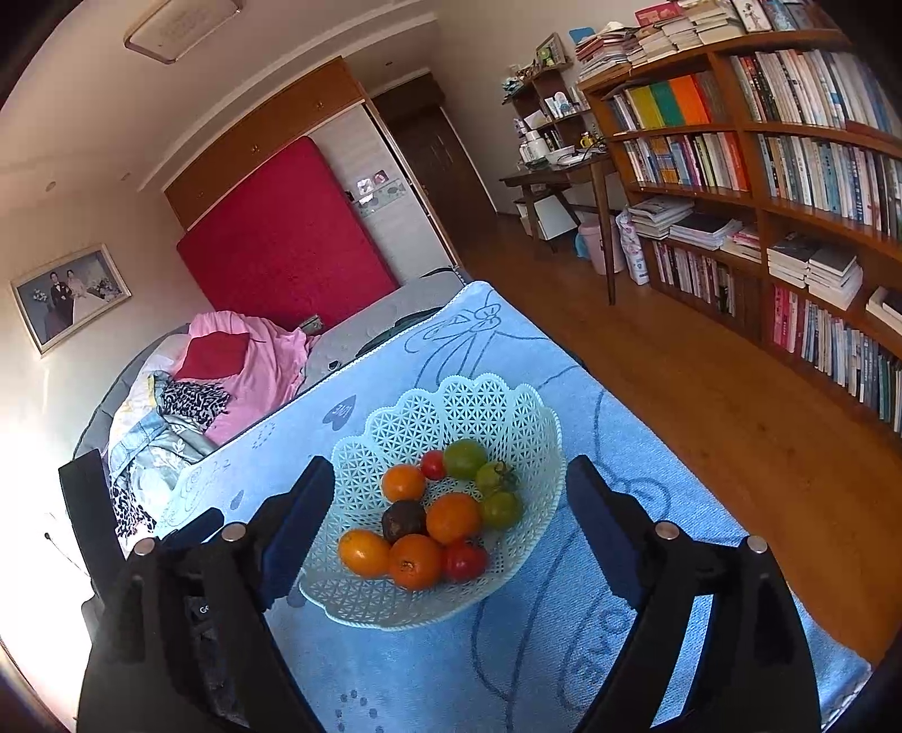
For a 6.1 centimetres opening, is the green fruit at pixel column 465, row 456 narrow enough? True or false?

true

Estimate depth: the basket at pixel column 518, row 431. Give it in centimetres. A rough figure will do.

That's 26 centimetres.

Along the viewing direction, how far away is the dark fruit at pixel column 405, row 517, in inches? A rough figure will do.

9 inches.

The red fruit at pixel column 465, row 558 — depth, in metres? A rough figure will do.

The red fruit at pixel column 465, row 558 sits about 0.19 metres away.

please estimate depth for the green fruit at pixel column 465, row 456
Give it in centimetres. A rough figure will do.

About 26 centimetres.

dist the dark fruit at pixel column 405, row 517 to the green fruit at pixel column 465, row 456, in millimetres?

Looks like 65 millimetres.

